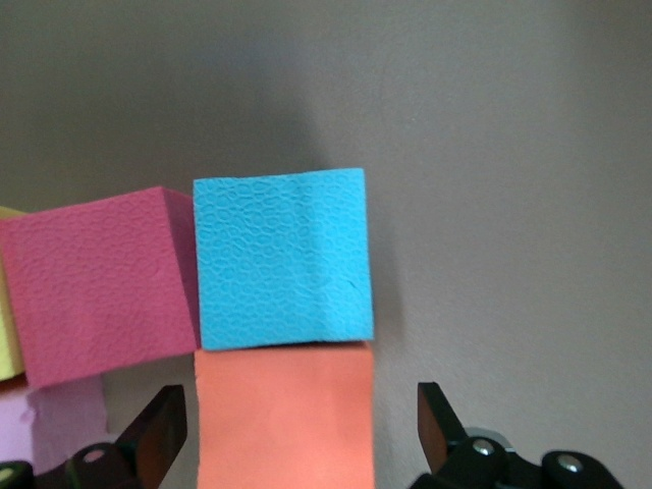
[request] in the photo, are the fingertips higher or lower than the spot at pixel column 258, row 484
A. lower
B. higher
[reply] B
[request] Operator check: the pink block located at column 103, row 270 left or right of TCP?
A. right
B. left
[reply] B
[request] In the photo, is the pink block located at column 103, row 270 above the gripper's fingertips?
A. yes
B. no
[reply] A
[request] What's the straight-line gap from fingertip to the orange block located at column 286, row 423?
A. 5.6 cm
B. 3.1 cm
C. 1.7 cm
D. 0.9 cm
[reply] B
